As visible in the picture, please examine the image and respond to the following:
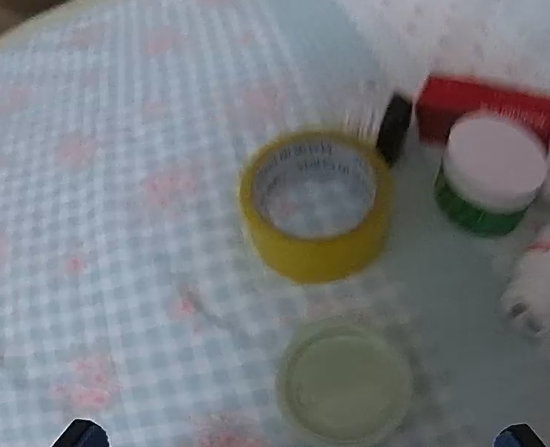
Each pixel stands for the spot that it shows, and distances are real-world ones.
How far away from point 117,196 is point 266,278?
0.135m

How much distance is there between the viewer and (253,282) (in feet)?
0.901

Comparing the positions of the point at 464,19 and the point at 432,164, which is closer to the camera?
the point at 432,164

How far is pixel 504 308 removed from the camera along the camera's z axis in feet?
0.808

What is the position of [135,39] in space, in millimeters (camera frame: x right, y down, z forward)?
(-150, -202, 450)

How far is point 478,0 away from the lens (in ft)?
1.435

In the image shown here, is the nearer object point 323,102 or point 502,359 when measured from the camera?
point 502,359

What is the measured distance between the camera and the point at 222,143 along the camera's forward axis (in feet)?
1.126

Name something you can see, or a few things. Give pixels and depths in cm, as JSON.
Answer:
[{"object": "small black-capped bottle", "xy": [393, 125], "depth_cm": 30.0}, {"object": "red box", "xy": [482, 101], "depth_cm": 29.7}, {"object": "white lid", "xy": [492, 171], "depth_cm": 25.9}, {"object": "yellow tape roll", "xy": [316, 204], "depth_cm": 30.1}, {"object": "pale green lidded jar", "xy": [345, 385], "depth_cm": 22.4}]

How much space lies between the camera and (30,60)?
46.9 centimetres

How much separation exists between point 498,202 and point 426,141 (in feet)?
0.291

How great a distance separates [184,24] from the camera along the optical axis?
17.80 inches

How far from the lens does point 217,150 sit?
1.112 feet

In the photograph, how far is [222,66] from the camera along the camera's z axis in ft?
1.311

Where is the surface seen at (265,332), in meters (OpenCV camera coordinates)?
(-0.006, 0.062, 0.255)

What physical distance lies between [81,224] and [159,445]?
0.172 metres

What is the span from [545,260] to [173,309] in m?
0.226

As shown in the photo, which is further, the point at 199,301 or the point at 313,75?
the point at 313,75
